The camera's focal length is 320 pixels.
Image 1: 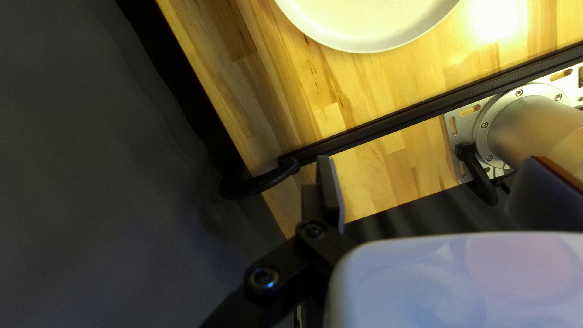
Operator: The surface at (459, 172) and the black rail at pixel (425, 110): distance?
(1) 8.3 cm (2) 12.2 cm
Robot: 2
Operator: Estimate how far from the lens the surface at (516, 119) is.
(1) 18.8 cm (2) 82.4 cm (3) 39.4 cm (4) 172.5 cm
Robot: 3
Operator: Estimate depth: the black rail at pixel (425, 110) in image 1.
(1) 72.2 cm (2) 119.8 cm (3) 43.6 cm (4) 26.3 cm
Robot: 3
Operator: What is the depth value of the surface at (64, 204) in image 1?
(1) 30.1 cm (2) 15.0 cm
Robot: 1
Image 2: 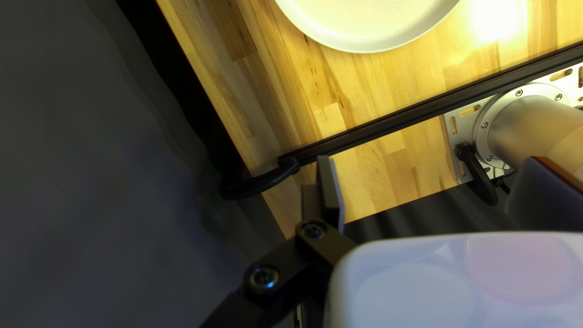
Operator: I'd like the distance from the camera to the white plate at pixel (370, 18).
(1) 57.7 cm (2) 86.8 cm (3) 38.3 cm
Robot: 3
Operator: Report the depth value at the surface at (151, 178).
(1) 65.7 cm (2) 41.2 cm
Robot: 2
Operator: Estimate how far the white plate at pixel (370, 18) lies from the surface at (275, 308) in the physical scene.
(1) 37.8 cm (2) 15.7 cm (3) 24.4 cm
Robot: 1
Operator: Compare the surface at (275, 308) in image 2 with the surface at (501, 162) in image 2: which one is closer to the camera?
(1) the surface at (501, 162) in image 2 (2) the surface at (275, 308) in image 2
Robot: 2
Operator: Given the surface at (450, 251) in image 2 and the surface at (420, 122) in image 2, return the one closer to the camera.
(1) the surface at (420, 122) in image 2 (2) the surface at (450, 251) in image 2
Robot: 2
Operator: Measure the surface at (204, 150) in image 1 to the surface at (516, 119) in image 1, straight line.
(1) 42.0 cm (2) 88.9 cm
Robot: 1
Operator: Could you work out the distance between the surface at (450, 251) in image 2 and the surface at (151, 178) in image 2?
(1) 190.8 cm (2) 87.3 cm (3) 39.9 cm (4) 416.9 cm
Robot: 3
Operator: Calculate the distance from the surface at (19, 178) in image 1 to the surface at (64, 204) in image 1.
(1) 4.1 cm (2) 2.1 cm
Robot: 1
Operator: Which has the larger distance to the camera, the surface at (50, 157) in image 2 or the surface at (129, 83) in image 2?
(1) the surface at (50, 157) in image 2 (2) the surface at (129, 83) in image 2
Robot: 2
